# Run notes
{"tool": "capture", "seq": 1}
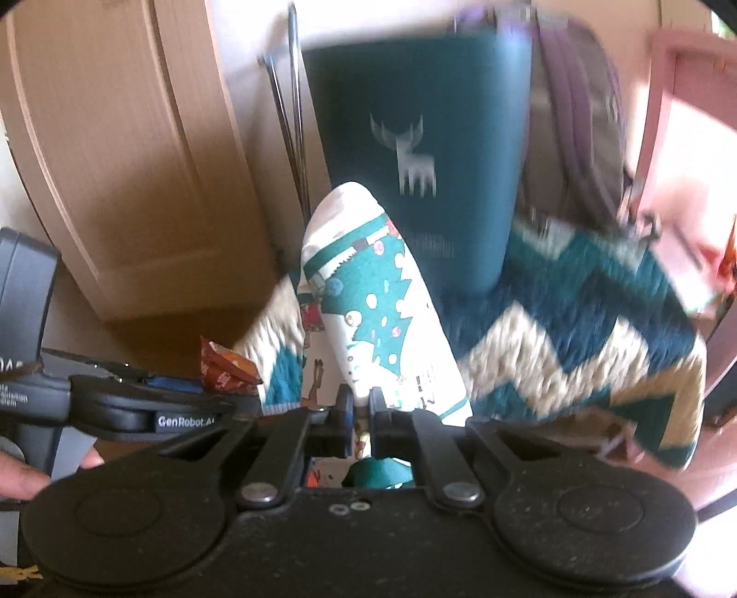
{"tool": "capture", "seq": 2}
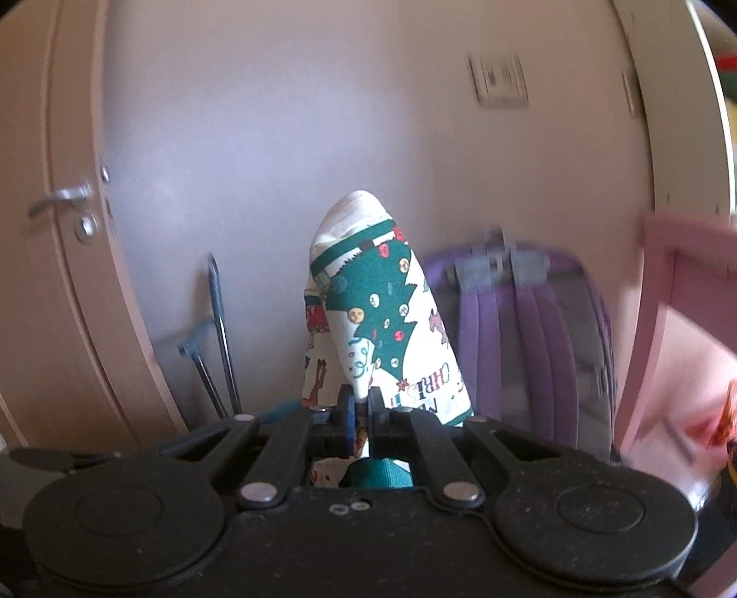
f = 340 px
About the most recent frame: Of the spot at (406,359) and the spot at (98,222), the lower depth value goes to the spot at (406,359).
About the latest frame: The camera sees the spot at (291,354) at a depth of 61cm.
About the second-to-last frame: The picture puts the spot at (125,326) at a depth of 101cm.
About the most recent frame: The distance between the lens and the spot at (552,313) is 40cm.
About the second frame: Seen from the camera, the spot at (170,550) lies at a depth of 4cm.
